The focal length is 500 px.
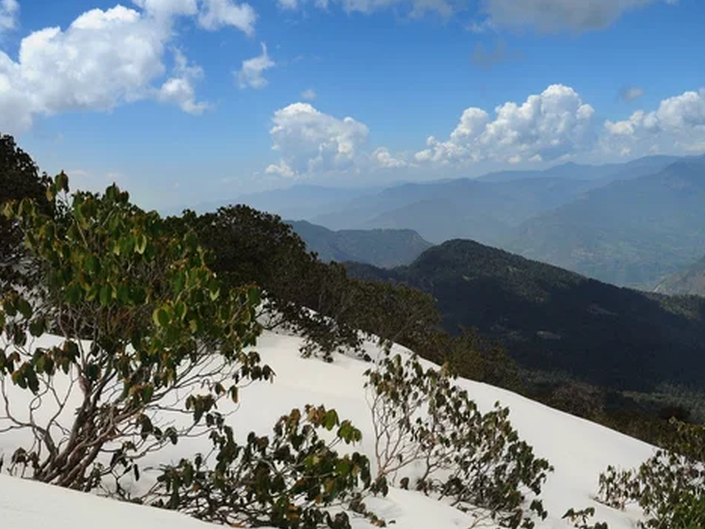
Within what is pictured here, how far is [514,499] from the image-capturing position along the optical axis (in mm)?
7398

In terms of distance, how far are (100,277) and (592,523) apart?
29.8 ft

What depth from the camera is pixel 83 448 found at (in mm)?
4488

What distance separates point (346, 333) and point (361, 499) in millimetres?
13910

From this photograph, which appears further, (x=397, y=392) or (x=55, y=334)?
(x=55, y=334)

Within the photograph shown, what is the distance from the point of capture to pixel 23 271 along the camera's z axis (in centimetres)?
1930

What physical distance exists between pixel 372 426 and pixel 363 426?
28 cm

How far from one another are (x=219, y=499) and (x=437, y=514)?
2885 mm

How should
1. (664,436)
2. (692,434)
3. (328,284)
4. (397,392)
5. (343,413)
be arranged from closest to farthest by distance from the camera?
(397,392), (343,413), (692,434), (664,436), (328,284)

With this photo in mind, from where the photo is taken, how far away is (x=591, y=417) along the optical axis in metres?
39.3

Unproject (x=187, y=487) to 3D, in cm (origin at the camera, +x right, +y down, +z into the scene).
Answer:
(-155, 210, 469)

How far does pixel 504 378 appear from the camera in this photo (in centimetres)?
4174

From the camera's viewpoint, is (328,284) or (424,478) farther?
(328,284)

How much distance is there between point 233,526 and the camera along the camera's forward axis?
4.40m

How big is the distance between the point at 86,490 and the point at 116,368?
1.24 metres

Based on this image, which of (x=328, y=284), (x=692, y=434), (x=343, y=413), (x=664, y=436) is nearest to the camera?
(x=343, y=413)

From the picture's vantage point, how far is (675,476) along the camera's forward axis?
41.2 feet

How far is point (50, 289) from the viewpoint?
191 inches

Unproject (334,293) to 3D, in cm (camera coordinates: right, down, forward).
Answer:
(-81, 130, 2198)

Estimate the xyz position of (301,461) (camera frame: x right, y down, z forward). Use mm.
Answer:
(-509, 1946, 4928)

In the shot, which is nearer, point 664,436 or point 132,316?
point 132,316

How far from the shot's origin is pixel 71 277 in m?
4.22

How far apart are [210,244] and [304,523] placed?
1593 cm
